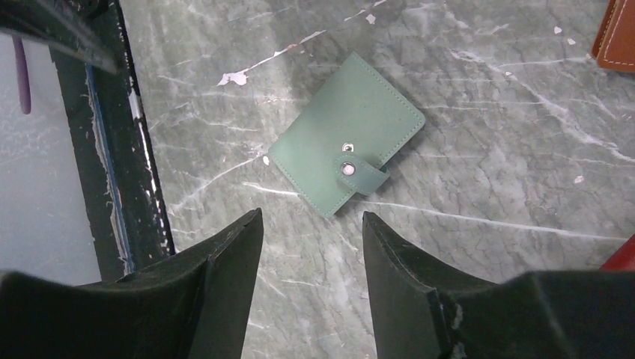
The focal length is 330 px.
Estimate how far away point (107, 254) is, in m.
0.372
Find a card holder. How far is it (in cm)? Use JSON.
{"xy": [358, 121], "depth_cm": 23.4}
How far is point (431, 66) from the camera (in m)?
0.230
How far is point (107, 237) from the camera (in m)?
0.371
